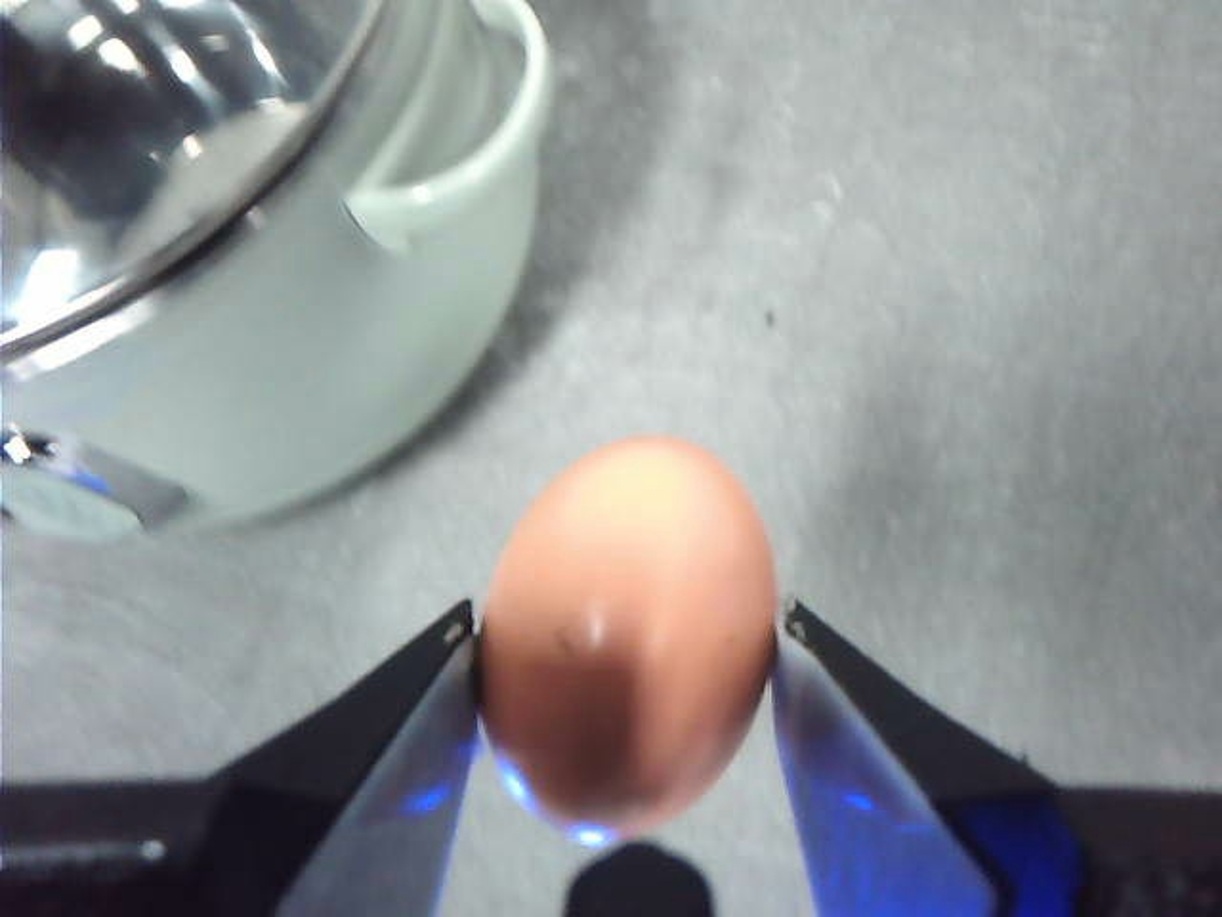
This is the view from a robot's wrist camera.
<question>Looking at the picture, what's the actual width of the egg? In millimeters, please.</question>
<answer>40 mm</answer>
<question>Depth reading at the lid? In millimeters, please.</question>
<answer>310 mm</answer>
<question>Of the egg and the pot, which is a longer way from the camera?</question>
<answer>The pot</answer>
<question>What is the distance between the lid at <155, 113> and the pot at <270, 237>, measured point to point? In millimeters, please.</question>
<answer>157 mm</answer>
